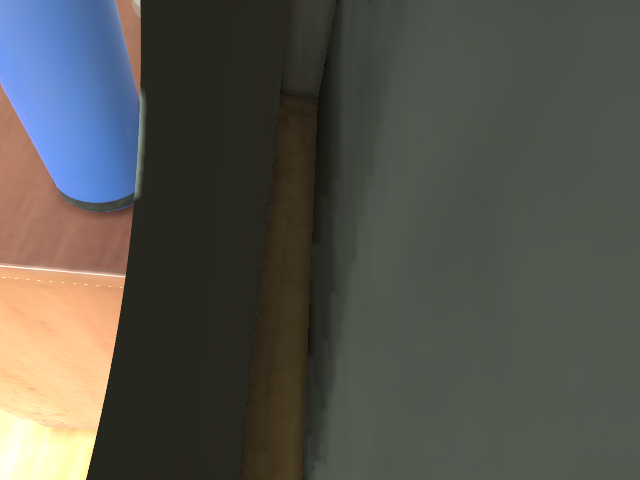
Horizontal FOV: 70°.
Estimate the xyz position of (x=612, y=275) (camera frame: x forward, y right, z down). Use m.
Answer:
(0.178, 0.114, 0.014)

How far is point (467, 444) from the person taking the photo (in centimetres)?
28.1

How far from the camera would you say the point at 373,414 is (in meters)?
0.50

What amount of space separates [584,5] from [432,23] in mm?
242

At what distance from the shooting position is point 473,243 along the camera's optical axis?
0.986 ft

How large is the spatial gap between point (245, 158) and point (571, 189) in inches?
6.98

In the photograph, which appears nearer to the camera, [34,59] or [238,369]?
[238,369]

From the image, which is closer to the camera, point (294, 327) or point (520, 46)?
point (520, 46)

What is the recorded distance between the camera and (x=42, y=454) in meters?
0.99

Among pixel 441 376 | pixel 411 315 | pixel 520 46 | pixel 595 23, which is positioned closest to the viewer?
pixel 595 23

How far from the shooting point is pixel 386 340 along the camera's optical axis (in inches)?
18.85

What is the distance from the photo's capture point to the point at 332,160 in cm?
107.9

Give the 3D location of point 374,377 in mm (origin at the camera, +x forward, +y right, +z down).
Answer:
(511, 61, 154)

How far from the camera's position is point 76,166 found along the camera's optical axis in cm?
31.1

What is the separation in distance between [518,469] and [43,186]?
38.2 centimetres

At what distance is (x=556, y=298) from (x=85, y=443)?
1098mm

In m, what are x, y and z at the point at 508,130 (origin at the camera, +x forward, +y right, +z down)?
(0.270, 0.111, -0.065)

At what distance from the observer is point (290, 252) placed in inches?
52.59

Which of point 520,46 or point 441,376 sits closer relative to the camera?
point 520,46

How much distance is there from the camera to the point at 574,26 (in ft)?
0.71

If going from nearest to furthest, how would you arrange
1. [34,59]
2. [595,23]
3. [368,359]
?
[595,23]
[34,59]
[368,359]

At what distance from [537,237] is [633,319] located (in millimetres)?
71

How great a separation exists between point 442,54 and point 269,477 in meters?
0.96
